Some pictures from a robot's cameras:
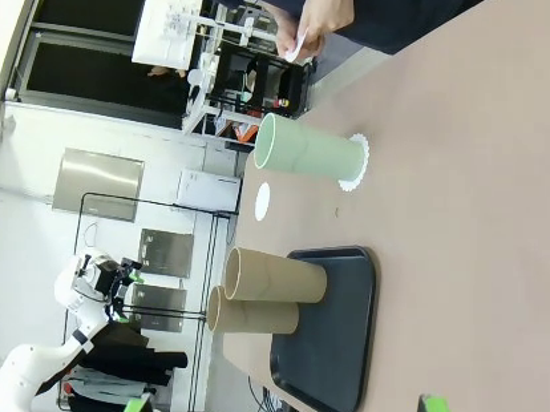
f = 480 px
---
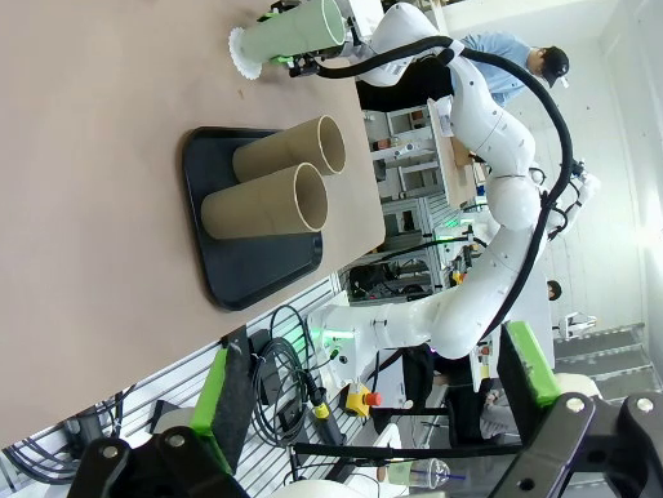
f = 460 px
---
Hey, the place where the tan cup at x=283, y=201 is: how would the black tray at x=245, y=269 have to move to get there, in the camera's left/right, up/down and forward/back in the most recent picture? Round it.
7 centimeters right, 10 centimeters up, 13 centimeters back
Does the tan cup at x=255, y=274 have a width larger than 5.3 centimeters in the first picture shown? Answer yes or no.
yes
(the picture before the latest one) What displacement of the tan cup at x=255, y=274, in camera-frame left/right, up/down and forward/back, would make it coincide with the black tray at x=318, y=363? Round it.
10 centimeters right, 15 centimeters down, 5 centimeters forward
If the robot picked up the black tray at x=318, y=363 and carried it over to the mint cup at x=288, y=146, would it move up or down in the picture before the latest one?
up
